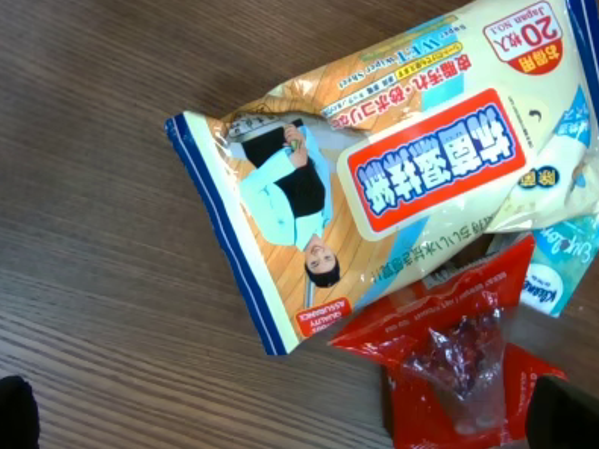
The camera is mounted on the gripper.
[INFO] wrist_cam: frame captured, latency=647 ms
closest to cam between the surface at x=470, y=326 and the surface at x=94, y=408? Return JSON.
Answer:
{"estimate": "surface at x=470, y=326"}
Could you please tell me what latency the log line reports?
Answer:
The log line reports a latency of 647 ms.
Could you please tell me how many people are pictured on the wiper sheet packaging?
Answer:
There is one person pictured on it.
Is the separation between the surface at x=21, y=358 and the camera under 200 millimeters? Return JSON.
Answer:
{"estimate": false}
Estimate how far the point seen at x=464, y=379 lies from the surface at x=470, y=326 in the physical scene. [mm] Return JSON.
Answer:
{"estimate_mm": 29}
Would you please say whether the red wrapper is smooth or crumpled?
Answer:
Crumpled and creased.
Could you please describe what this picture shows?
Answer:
A large wet wiper sheet packet, a red wrapper with a clear section and a partly hidden teal Kleenex packet lie on a dark wood-grain surface, with dark gripper tips at the lower corners.
